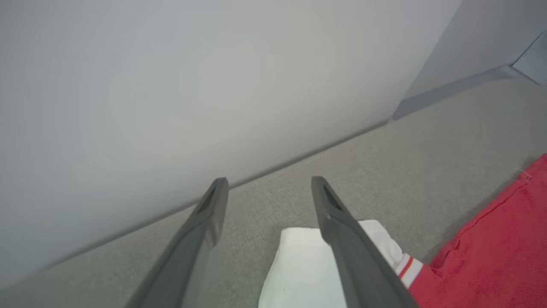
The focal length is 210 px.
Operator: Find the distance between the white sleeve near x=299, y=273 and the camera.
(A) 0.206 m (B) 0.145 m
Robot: A
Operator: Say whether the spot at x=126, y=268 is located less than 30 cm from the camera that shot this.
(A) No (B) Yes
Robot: B
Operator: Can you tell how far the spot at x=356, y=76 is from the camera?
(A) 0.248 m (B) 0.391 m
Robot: B
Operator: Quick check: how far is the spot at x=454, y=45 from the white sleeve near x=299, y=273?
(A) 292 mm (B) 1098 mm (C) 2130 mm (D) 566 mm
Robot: D
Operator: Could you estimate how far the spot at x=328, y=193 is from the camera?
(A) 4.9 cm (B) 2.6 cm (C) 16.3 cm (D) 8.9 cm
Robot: D
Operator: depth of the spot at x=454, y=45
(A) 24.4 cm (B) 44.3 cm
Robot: B
